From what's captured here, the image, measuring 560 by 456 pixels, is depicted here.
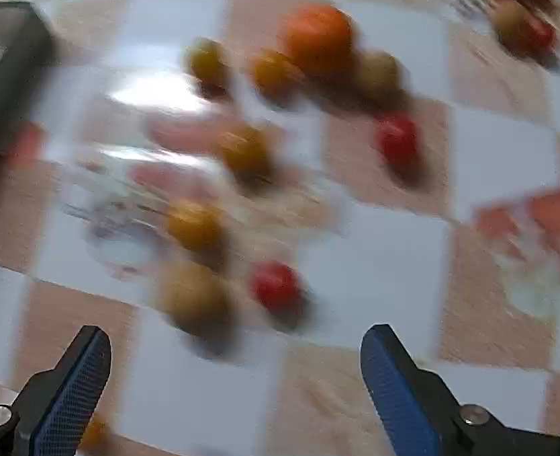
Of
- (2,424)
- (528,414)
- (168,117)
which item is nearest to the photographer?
(2,424)

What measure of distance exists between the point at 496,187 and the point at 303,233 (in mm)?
99

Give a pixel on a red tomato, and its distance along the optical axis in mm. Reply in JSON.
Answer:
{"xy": [276, 282], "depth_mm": 161}

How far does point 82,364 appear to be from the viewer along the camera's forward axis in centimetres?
9.0

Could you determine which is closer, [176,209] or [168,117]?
[176,209]

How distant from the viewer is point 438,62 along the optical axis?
20.4 cm

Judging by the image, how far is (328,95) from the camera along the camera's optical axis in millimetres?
200

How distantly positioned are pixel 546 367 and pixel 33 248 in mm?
264

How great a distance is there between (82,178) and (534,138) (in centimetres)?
24.2

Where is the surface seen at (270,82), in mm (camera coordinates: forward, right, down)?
(192, -4, -70)

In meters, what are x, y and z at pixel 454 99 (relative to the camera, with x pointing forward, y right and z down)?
(0.197, 0.093, -0.067)

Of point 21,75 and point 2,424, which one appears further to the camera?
point 21,75

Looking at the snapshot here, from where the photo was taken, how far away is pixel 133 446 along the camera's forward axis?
15.9 cm

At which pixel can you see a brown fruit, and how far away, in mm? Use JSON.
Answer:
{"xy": [198, 294], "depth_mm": 155}

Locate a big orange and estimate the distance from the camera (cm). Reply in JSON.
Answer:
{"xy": [319, 32], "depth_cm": 17.7}

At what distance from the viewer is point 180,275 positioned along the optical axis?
16.1 cm

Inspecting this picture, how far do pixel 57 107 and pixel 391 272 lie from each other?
20.2 cm

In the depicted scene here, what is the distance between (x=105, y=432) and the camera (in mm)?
161

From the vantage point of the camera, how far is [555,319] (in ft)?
0.540

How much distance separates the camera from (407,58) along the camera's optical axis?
205mm
